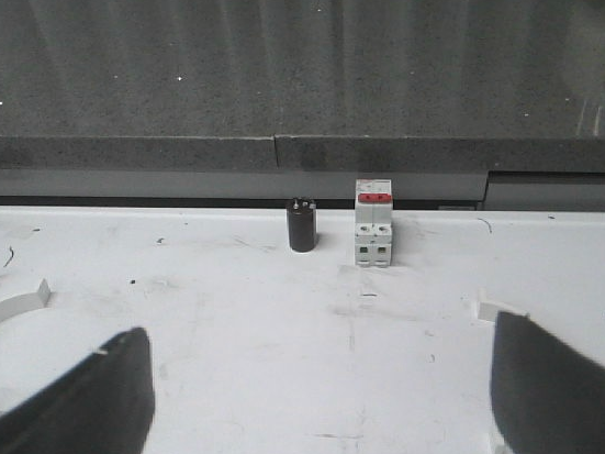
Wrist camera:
Out of the spot at pixel (141, 51) and the spot at pixel (213, 296), which is closer in? Answer in a sentence.
Answer:
Pretty sure it's the spot at pixel (213, 296).
Please tell me the depth of the spot at pixel (500, 247) as seen from the camera. Answer in a sentence.
Answer:
I'd estimate 0.554 m.
Distance, the spot at pixel (141, 392) to the spot at pixel (500, 247)? Answer in a sentence.
Answer:
They're about 0.504 m apart.
Next, the distance between the spot at pixel (141, 51) and the spot at pixel (121, 369). Answer in a sentence.
Answer:
The distance is about 0.752 m.
At what distance from the camera does the spot at pixel (595, 379) appear? Answer in a sentence.
Answer:
Its depth is about 0.086 m.
how much deeper in the frame is the spot at pixel (144, 121) than the spot at pixel (141, 392)
Tell me briefly.
Answer:
Approximately 0.497 m.
Work out how far the spot at pixel (121, 369) is from the camera's viewpoint. Answer in a sentence.
Answer:
Its depth is about 0.099 m.
